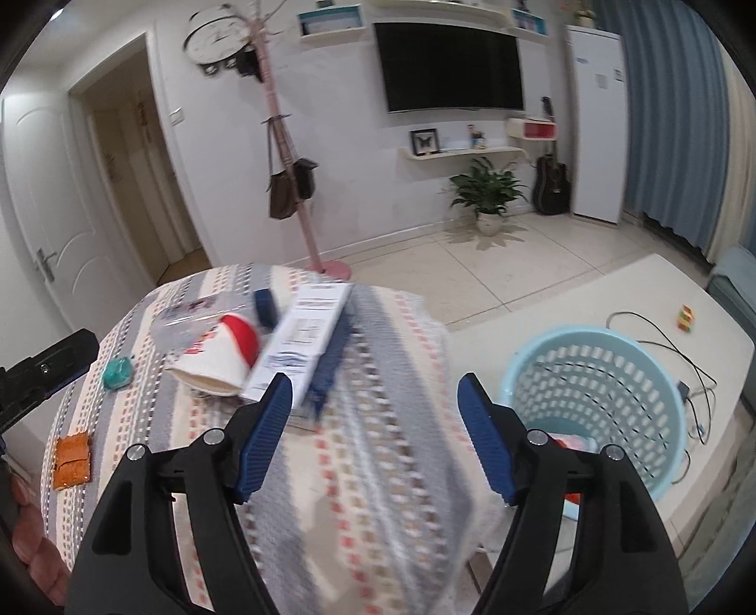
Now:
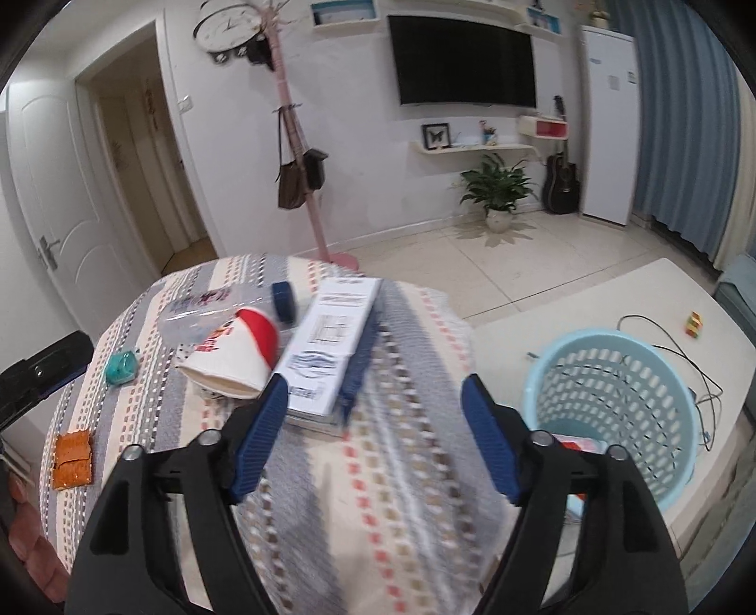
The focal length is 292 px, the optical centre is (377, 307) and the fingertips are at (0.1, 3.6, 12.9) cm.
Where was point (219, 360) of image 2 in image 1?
[205, 362]
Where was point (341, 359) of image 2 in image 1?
[311, 358]
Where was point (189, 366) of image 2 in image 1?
[178, 368]
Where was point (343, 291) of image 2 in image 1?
[317, 296]
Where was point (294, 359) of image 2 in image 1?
[271, 359]
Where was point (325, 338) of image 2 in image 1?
[298, 340]
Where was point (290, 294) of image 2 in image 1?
[271, 300]
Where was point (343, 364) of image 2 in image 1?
[312, 362]
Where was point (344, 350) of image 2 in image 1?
[314, 350]
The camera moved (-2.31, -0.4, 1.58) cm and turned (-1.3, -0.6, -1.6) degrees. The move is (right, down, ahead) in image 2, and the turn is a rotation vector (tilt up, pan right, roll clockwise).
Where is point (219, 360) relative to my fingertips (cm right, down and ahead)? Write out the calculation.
In image 1: (205, 362)
Lens distortion: too large to triangulate
Estimated depth ≈ 19.2 cm
Right of the camera ≈ -11.8 cm
Down from the camera ≈ 3.9 cm
From the fingertips = (right, down, depth) - fingertips = (-11.8, 3.9, 19.2) - (0.1, 3.6, 12.9) = (-11.9, 0.3, 6.3) cm
Between the fingers? no
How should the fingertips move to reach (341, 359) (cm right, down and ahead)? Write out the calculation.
In image 1: (311, 358)
Lens distortion: small
Corrected for the turn = (311, 358) rotated by (1.3, 0.6, 1.6) degrees = (313, 349)
Parallax in x = 313 - 341 = -28 px
Pixels from centre = 313 - 377 = -64 px
Depth = (focal length · move right - pixels from centre · move ahead) / parallax = (292 · (-2.31) - (-64) · 1.58) / (-28) = (-674.52 - (-101.12)) / (-28) = -573.4 / (-28) = 20.5 cm
Right of the camera = (x - centre x) · depth / focal length = (341 - 377) · 20.5 / 292 = -2.5 cm
Down from the camera = (y - centre y) · depth / focal length = (359 - 307) · 20.5 / 292 = 3.7 cm
From the fingertips = (right, down, depth) - fingertips = (-2.5, 3.7, 20.5) - (0.1, 3.6, 12.9) = (-2.6, 0.1, 7.6) cm
Between the fingers? no
